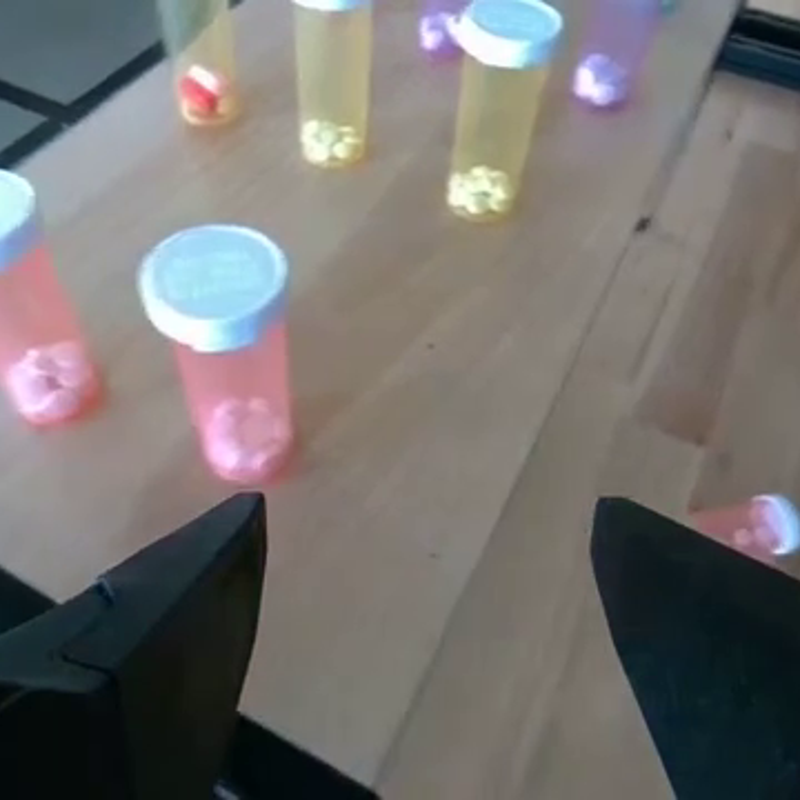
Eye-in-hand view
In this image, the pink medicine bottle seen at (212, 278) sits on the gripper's left.
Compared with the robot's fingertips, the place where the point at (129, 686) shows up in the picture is lower.
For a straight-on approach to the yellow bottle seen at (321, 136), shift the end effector 30 millimeters left and 58 millimeters up.
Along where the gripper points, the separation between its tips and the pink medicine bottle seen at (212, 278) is 36 millimeters.
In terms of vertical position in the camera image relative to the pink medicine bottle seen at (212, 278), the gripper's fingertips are further down.
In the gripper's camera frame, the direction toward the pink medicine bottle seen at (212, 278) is up.
